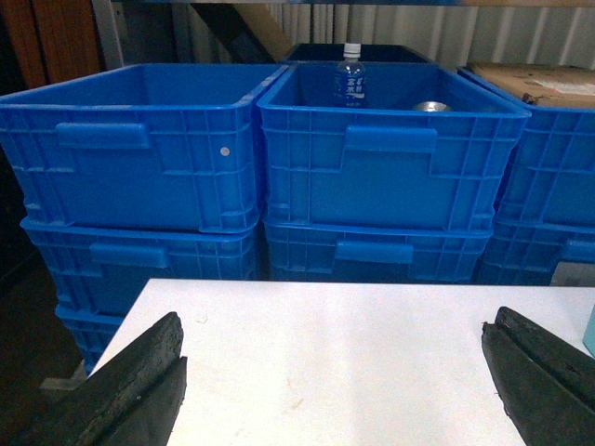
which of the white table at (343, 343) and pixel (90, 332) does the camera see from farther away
Pixel (90, 332)
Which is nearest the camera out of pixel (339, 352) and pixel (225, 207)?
Pixel (339, 352)
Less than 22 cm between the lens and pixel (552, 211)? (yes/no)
No
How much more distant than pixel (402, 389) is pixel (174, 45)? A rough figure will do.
67 cm
